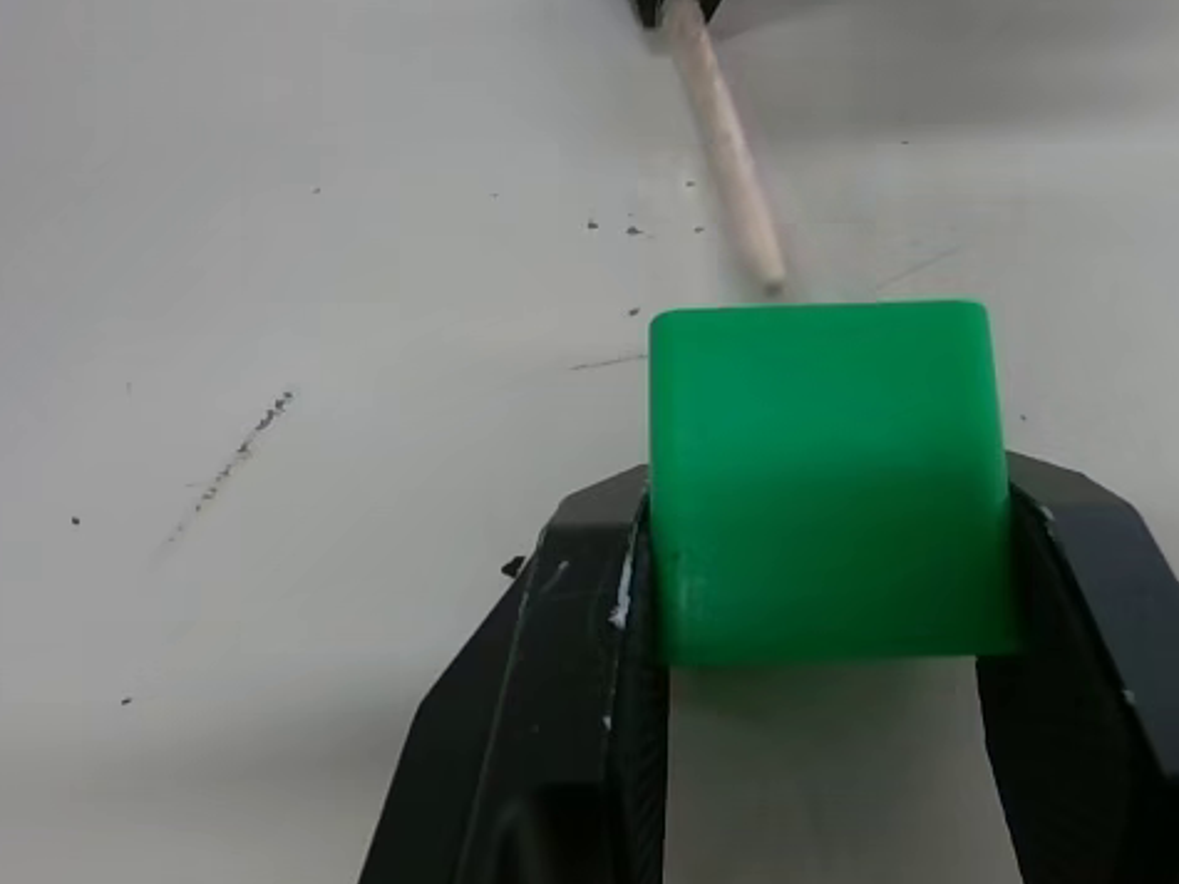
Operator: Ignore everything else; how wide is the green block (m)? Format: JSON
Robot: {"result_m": 0.029}
